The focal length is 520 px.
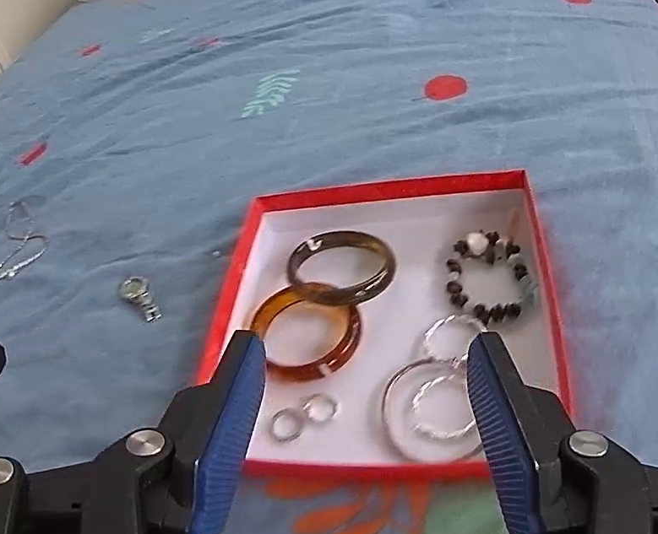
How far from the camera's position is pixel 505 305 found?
1.011 feet

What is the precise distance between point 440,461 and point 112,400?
0.743 ft

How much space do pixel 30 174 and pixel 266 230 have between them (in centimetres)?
40.2

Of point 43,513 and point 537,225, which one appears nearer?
point 43,513

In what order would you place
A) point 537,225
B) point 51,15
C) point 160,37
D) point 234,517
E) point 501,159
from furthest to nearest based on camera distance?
point 51,15
point 160,37
point 501,159
point 537,225
point 234,517

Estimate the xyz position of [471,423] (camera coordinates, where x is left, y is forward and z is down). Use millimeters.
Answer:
(-77, 273, 88)

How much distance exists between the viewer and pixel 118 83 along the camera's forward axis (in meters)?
0.713

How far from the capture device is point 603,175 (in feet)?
1.165

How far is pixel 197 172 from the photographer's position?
494mm

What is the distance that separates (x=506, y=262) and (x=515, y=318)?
0.047 metres

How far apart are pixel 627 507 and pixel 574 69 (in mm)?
517

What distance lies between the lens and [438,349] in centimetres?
31.0

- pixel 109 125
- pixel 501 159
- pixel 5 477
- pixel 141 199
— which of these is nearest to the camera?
pixel 5 477

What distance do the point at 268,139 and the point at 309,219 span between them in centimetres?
14.9

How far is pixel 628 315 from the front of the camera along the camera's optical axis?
0.276 metres

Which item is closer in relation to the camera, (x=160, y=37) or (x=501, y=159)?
(x=501, y=159)

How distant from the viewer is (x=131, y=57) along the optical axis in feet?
2.562

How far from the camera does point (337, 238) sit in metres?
0.382

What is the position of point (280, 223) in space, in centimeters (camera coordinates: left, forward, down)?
(3.8, 40.4, -3.4)

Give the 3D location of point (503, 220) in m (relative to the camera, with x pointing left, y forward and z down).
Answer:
(-0.123, 0.351, -0.031)

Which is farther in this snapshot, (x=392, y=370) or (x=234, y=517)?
(x=392, y=370)

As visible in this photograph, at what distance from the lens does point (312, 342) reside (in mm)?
339

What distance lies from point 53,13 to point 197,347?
1919mm
